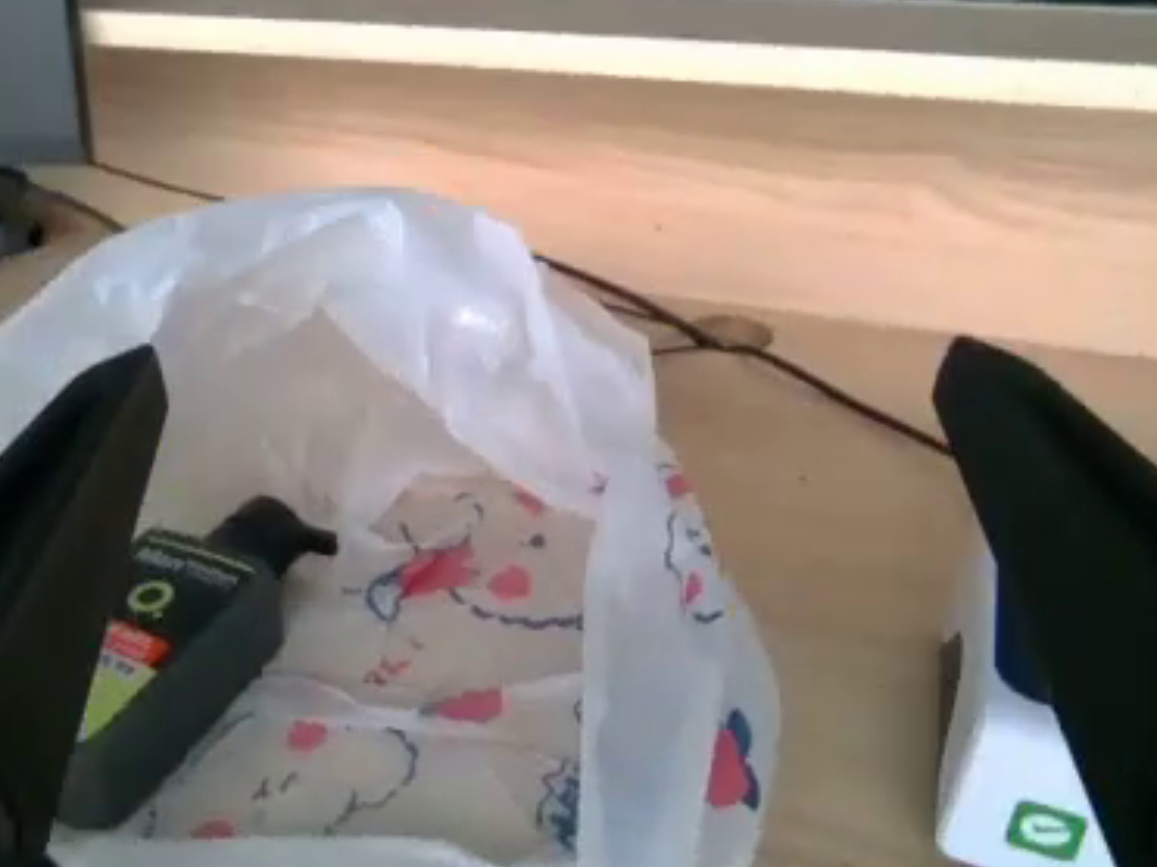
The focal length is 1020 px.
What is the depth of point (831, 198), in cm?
55.7
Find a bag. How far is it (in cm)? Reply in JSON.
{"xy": [491, 756], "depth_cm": 33.9}
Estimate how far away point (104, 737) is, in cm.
31.5
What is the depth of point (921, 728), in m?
0.350
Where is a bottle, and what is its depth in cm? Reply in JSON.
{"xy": [198, 622], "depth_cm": 35.0}
